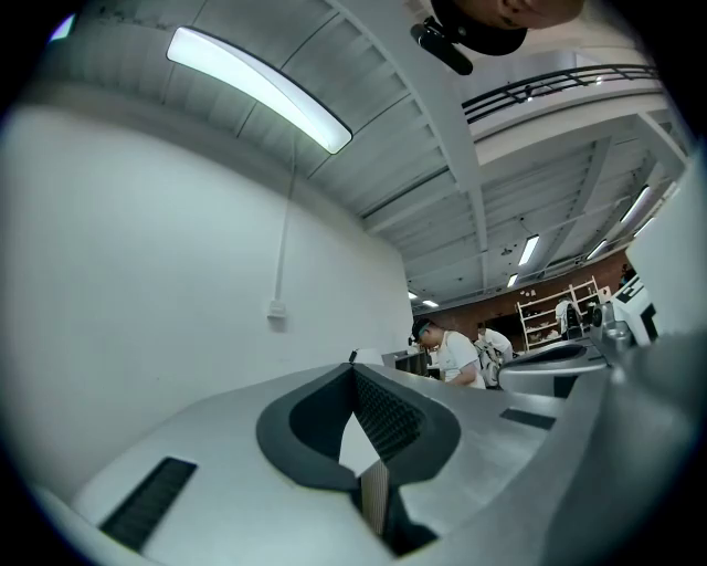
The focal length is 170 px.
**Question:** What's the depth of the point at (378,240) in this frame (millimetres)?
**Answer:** approx. 2120 millimetres

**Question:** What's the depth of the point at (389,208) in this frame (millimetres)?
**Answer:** approx. 1739 millimetres

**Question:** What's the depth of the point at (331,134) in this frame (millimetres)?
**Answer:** approx. 780 millimetres

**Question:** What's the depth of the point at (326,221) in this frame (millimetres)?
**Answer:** approx. 1413 millimetres

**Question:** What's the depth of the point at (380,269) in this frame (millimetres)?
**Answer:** approx. 1930 millimetres

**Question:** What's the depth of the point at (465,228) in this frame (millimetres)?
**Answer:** approx. 2157 millimetres

